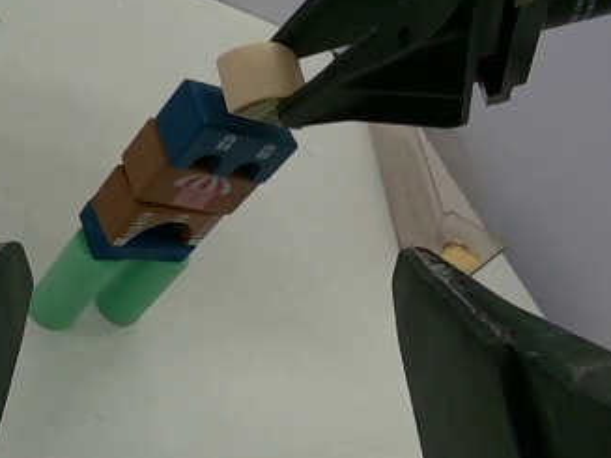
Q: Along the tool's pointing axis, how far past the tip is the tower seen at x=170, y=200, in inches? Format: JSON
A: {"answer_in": 5.3}
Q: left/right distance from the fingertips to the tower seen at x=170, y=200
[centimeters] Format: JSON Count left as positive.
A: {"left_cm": 2.6}
